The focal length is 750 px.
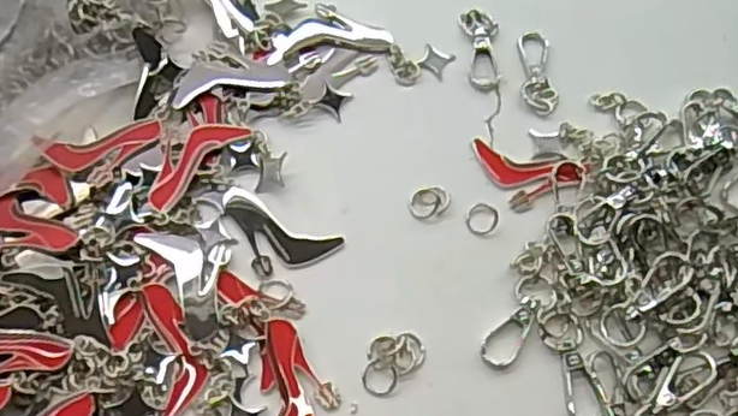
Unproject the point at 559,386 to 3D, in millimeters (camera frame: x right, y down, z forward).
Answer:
(67, 63, 263)

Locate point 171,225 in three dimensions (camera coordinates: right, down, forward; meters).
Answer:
(-0.073, 0.006, 0.275)

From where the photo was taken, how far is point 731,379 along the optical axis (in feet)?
0.867

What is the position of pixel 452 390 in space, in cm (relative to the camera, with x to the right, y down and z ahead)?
(2.9, 6.4, 26.2)

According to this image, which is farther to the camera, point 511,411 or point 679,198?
point 679,198

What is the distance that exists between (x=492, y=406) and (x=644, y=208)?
0.311ft

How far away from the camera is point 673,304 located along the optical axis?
0.271m

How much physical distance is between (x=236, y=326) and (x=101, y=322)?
46mm

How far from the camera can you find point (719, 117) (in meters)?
0.309

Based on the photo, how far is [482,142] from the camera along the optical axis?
305 millimetres

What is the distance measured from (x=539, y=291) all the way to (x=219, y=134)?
0.446 ft

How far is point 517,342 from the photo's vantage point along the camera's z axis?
26.8 centimetres

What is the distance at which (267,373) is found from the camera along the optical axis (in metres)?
0.260

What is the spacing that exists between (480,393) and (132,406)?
118 millimetres

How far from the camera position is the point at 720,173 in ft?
0.972

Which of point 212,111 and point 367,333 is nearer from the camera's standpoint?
point 367,333

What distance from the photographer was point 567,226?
11.20 inches

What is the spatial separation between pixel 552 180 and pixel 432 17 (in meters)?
0.093

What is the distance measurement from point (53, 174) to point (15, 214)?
20 mm

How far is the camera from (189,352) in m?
0.259
